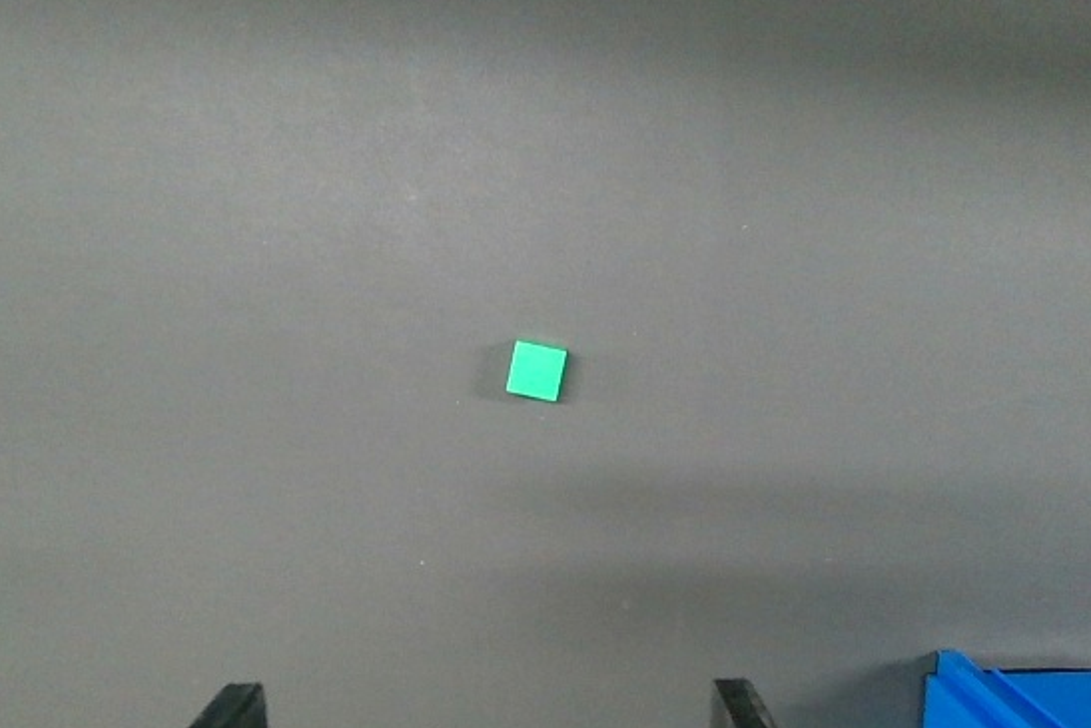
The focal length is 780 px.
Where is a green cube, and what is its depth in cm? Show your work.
Location: (537, 371)
Edge pixels: (530, 397), (542, 345)
Size in pixels = √((542 − 530)² + (397 − 345)²) = 53 px
Physical size ≈ 3.8 cm
Distance from the camera = focal length × physical size / size in pixels = 780 × 3.8 / 53 = 55.9 cm
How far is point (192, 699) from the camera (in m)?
0.60
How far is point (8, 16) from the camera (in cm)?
51.3
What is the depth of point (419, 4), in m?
0.51
